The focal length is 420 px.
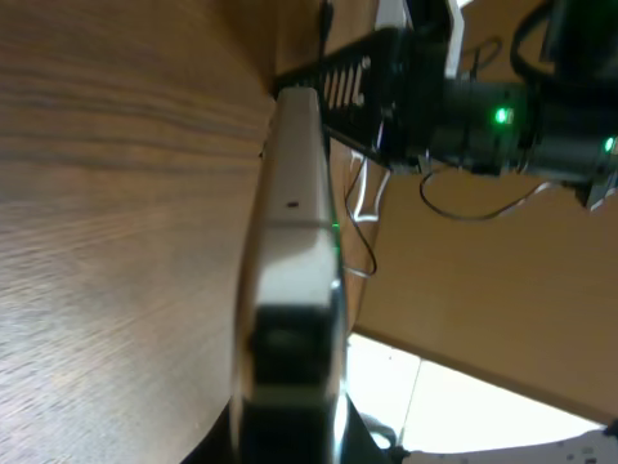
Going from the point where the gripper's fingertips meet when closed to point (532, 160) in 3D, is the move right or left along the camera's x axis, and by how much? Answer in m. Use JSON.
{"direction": "right", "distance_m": 0.139}

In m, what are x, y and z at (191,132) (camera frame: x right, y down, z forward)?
(-0.057, -0.048, 0.199)

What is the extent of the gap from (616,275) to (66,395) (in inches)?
35.36

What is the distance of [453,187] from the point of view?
851 millimetres

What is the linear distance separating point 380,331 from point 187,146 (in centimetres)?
83.7

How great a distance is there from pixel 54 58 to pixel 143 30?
0.136ft

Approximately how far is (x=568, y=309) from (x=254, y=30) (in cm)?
82.7

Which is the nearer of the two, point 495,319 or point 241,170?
point 241,170

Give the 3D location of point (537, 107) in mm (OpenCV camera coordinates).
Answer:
(133, -72, 244)

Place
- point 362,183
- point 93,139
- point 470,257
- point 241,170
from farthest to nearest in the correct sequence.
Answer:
point 470,257 > point 362,183 > point 241,170 > point 93,139

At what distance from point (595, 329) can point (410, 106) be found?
77.9 cm

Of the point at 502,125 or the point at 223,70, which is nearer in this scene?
the point at 223,70

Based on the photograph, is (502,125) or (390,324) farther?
(390,324)

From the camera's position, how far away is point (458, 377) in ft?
2.98

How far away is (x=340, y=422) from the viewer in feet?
0.20

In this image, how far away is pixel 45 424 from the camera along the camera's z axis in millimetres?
154

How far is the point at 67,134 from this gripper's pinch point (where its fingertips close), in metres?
0.11

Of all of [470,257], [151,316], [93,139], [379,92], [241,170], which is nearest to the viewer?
[93,139]

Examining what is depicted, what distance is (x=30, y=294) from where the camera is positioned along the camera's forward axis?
13.6cm

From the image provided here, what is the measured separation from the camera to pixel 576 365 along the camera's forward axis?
2.692 feet

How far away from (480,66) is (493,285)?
1.397ft

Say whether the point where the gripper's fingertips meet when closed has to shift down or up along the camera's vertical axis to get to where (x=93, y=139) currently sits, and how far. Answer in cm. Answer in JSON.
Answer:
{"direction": "up", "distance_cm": 6.7}

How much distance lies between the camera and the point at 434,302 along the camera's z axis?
2.964 feet

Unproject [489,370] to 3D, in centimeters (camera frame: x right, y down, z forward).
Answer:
(38.1, 29.2, 88.3)

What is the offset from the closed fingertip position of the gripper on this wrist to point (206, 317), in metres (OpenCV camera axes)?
(-0.060, 0.019, 0.163)

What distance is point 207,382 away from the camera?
0.28 m

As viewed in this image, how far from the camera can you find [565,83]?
0.794ft
